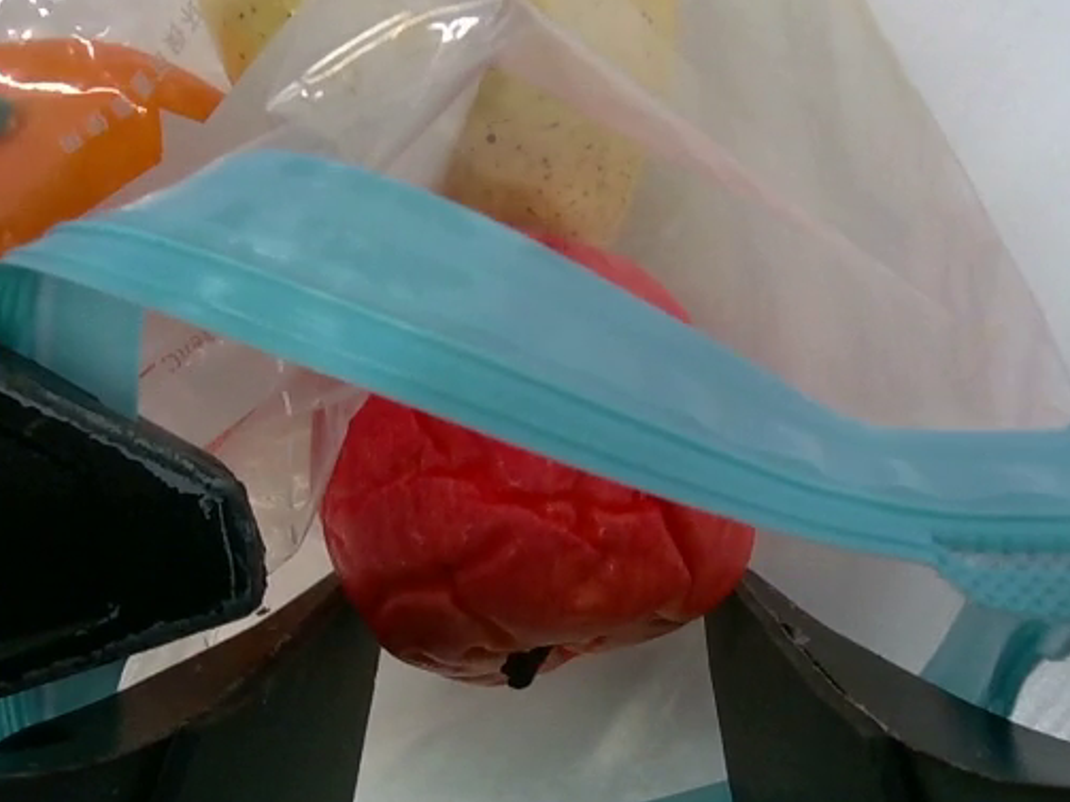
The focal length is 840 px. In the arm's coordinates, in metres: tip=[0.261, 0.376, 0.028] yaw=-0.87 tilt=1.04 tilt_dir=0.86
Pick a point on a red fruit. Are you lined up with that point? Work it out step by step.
Red fruit: pixel (481, 554)
Where the gripper would land, going straight down: (542, 579)
Offset right in the picture ≈ 0.007 m (as if seen from straight overhead; perspective puts the point's pixel left of the landing spot)
Offset up in the picture ≈ 0.002 m
Picture right, in the arm's axes = (cos(yaw), sin(yaw)) = (cos(-0.87), sin(-0.87)) = (0.645, -0.764)
Picture up, in the arm's axes = (-sin(yaw), cos(yaw)) = (0.764, 0.645)
Move = offset right × picture right + offset up × picture up = 0.007 × (0.645, -0.764) + 0.002 × (0.764, 0.645) = (0.006, -0.004) m
New position = tip + move = (0.261, 0.376) + (0.006, -0.004) = (0.267, 0.372) m
Length of the move = √(0.006² + (-0.004)²) = 0.007 m
Lined up (within 0.02 m)? 0.007 < 0.02, so yes
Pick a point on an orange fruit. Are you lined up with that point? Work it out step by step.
Orange fruit: pixel (18, 135)
Where the gripper would land, going straight down: (542, 579)
Offset right in the picture ≈ -0.056 m
Offset up in the picture ≈ 0.058 m
Picture right, in the arm's axes = (cos(yaw), sin(yaw)) = (cos(-0.87), sin(-0.87)) = (0.645, -0.764)
Picture up, in the arm's axes = (-sin(yaw), cos(yaw)) = (0.764, 0.645)
Move = offset right × picture right + offset up × picture up = -0.056 × (0.645, -0.764) + 0.058 × (0.764, 0.645) = (0.008, 0.080) m
New position = tip + move = (0.261, 0.376) + (0.008, 0.080) = (0.269, 0.456) m
Length of the move = √(0.008² + 0.080²) = 0.080 m
Lined up (within 0.02 m)? 0.080 ≥ 0.02, so no
